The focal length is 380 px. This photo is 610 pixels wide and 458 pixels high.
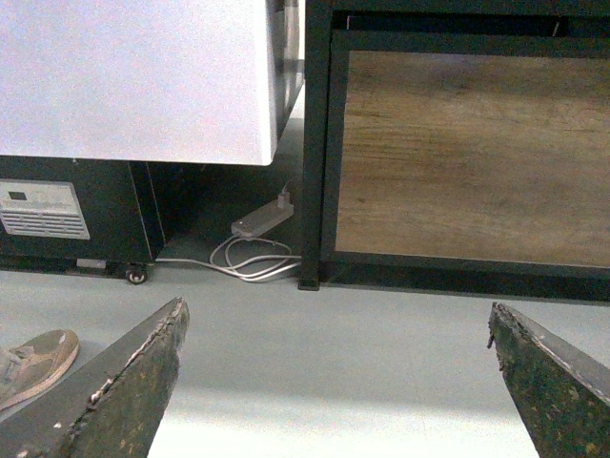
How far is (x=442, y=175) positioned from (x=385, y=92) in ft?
0.611

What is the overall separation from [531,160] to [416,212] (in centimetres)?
21.8

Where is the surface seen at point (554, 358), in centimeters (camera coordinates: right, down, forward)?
(5.1, 2.5, 7.7)

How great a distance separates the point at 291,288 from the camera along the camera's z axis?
917 millimetres

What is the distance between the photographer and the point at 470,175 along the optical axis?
695 millimetres

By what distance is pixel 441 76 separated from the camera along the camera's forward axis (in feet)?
2.044

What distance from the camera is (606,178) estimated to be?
0.695 metres

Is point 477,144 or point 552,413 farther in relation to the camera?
point 477,144

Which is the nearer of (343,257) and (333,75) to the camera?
(333,75)

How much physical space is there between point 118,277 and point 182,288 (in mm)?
165

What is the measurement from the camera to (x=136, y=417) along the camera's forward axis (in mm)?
76

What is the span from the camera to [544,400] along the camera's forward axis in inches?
3.14

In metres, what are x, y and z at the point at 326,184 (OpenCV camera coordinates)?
(0.042, -0.093, 0.725)

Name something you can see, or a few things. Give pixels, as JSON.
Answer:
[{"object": "shoe", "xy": [32, 359]}]

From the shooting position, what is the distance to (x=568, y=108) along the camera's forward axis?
2.083 feet

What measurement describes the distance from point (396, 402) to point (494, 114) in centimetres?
53.5

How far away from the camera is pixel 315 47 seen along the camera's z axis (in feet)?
1.948
